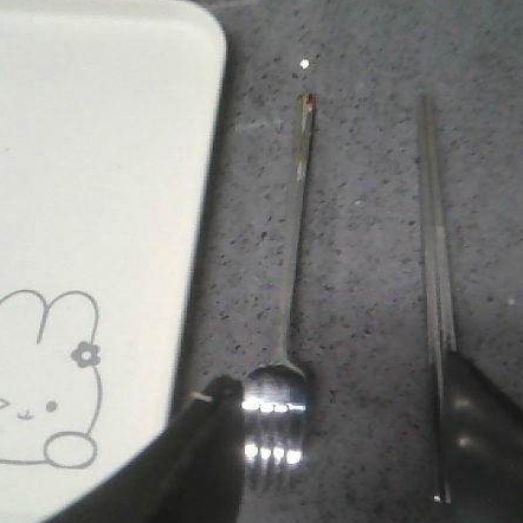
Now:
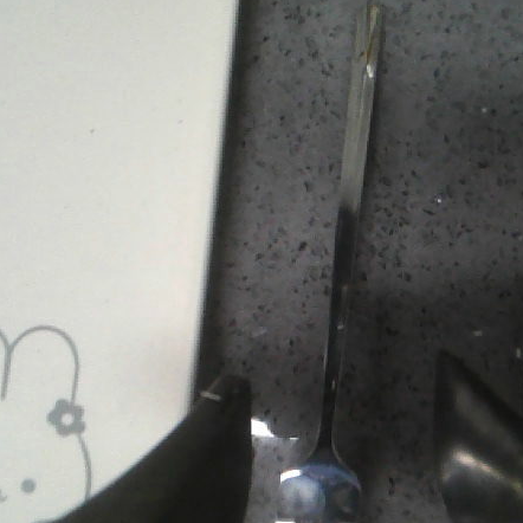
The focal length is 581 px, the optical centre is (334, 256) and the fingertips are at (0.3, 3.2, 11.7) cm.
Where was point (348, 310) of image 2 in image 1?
[297, 273]
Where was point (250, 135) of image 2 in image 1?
[227, 168]
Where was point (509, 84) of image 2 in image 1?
[398, 135]
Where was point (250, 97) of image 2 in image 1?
[228, 146]
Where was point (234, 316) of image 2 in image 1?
[215, 282]
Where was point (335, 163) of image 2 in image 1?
[286, 183]
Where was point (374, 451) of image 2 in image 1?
[318, 370]
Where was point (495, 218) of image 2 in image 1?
[396, 212]
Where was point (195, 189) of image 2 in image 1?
[189, 199]
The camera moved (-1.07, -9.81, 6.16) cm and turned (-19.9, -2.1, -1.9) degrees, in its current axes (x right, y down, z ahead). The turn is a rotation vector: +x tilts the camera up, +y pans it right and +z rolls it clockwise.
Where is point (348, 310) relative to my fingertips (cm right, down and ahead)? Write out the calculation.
In image 1: (297, 273)
Lens distortion: small
Corrected for the turn = (297, 273) rotated by (19.9, 2.1, 1.9) degrees = (320, 64)
Disparity in y = 64 - 310 = -246 px
Pixels from centre = 64 - 256 = -192 px
Depth = (focal length * move down - pixels from centre * move ahead) / disparity = (581 * (-9.81) - (-192) * 6.16) / (-246) = (-5699.61 - (-1182.72)) / (-246) = -4516.89 / (-246) = 18.4 cm
Right of the camera = (x - centre x) * depth / focal length = (348 - 334) * 18.4 / 581 = 0.4 cm
Down from the camera = (y - centre y) * depth / focal length = (310 - 256) * 18.4 / 581 = 1.7 cm
From the fingertips = (right, down, depth) - fingertips = (0.4, 1.7, 18.4) - (0.3, 3.2, 11.7) = (0.1, -1.5, 6.7) cm
Would closing now pinch that exact spot? no
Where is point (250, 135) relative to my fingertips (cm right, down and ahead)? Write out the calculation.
In image 1: (227, 168)
Lens distortion: small
Corrected for the turn = (227, 168) rotated by (19.9, 2.1, 1.9) degrees = (244, -62)
Disparity in y = -62 - 135 = -197 px
Pixels from centre = -62 - 256 = -318 px
Depth = (focal length * move down - pixels from centre * move ahead) / disparity = (581 * (-9.81) - (-318) * 6.16) / (-197) = (-5699.61 - (-1958.88)) / (-197) = -3740.73 / (-197) = 19.0 cm
Right of the camera = (x - centre x) * depth / focal length = (250 - 334) * 19.0 / 581 = -2.7 cm
Down from the camera = (y - centre y) * depth / focal length = (135 - 256) * 19.0 / 581 = -4.0 cm
From the fingertips = (right, down, depth) - fingertips = (-2.7, -4.0, 19.0) - (0.3, 3.2, 11.7) = (-3.0, -7.2, 7.3) cm
Would closing now pinch that exact spot? no
